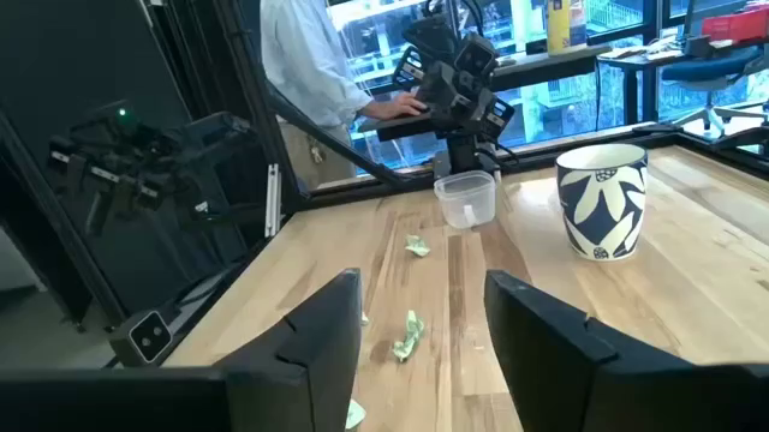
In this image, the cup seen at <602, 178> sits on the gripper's right.
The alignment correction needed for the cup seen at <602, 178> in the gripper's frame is 19 centimetres right and 4 centimetres down.
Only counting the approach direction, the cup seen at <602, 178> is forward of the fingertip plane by 26 centimetres.
